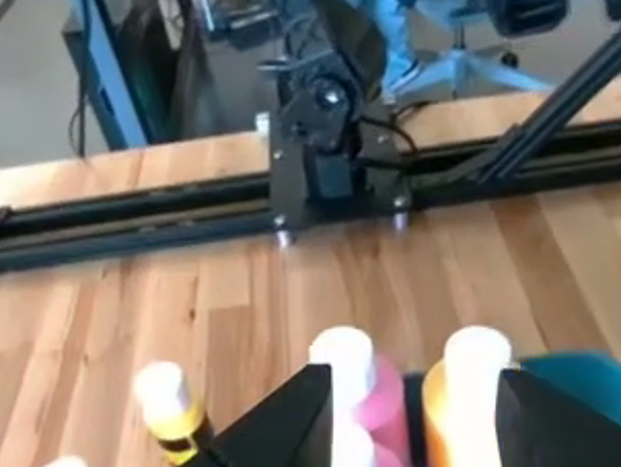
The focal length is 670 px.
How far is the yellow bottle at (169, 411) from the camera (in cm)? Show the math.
Actual span ≈ 3.0 cm
Opposite edges: (146, 425), (193, 399)
Span in pixels = √((193 − 146)² + (425 − 399)²) = 54 px
Depth = focal length × actual span / span in pixels = 670 × 3.0 / 54 = 37.2 cm
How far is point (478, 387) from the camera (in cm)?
27.7
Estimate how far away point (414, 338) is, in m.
0.506
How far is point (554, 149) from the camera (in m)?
0.638
